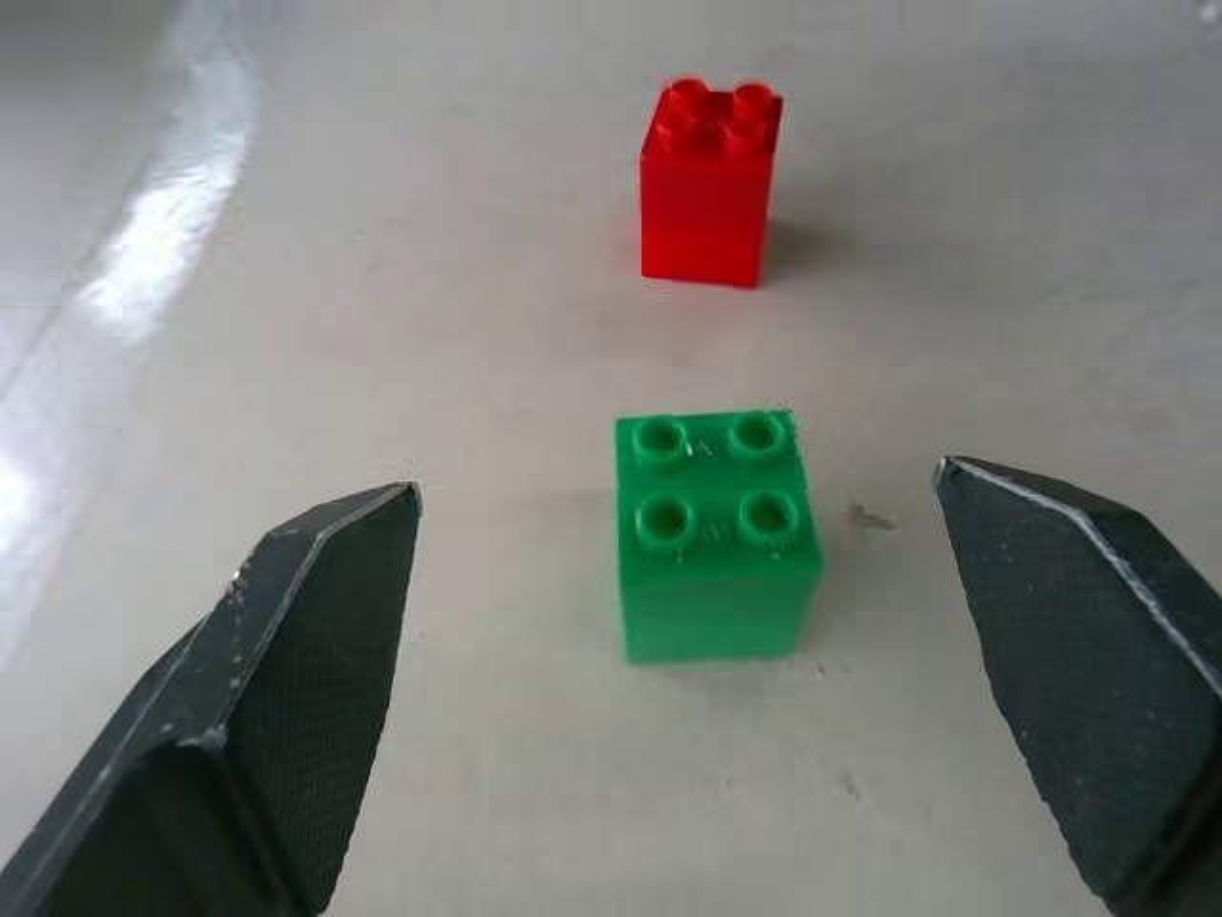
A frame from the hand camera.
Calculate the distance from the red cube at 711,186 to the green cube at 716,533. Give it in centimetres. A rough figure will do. The distance of the red cube at 711,186 from the green cube at 716,533 is about 9cm.
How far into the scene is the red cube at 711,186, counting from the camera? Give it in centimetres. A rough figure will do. Looking through the camera, the red cube at 711,186 is about 17cm away.
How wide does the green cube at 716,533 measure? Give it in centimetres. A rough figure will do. The real width of the green cube at 716,533 is roughly 3cm.
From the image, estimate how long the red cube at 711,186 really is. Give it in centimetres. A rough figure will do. Along its longest axis, the red cube at 711,186 measures 4cm.
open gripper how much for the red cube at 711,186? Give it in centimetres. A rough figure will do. The breadth of the red cube at 711,186 is about 3cm.
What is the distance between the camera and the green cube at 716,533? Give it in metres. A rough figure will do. Along the camera's viewing axis, the green cube at 716,533 is 0.11m out.
